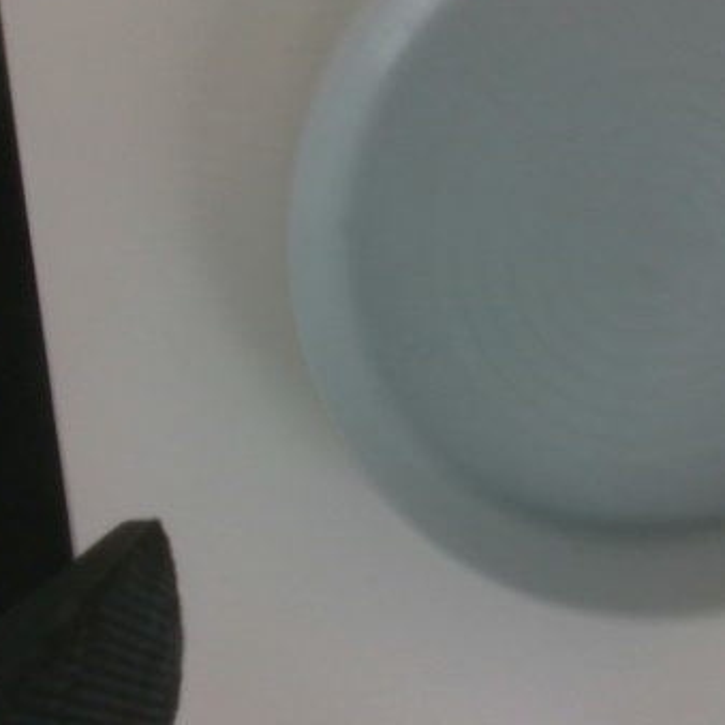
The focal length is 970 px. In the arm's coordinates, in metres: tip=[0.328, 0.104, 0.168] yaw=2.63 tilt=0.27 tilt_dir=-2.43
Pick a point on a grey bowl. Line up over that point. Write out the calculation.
Grey bowl: pixel (661, 255)
Where the gripper would land: (414, 400)
Error right in the picture ≈ 0.065 m
Error up in the picture ≈ 0.037 m
Picture right, in the arm's axes = (cos(yaw), sin(yaw)) = (cos(2.63), sin(2.63)) = (-0.872, 0.490)
Picture up, in the arm's axes = (-sin(yaw), cos(yaw)) = (-0.490, -0.872)
Move = error right * picture right + error up * picture up = 0.065 * (-0.872, 0.490) + 0.037 * (-0.490, -0.872) = (-0.075, 0.000) m
Target = tip + move = (0.328, 0.104) + (-0.075, 0.000) = (0.253, 0.104) m
Length of the move = sqrt((-0.075)^2 + 0.000^2) = 0.075 m
Lined up to begin with (within 0.02 m)? 0.075 >= 0.02, so no
